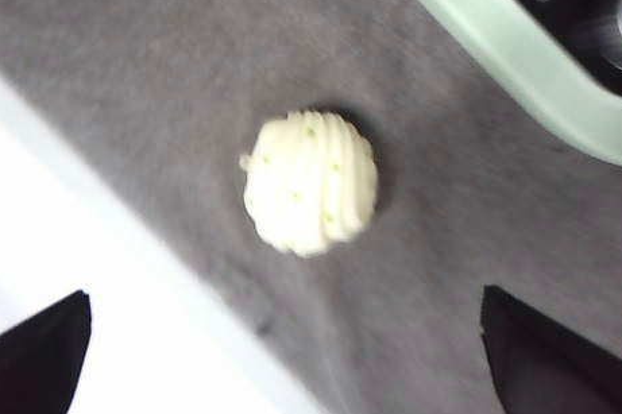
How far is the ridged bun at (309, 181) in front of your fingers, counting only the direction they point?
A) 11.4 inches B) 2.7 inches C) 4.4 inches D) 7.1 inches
C
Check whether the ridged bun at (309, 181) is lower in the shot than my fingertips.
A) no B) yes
A
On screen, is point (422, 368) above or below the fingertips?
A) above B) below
B
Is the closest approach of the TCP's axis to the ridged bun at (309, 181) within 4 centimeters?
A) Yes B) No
A
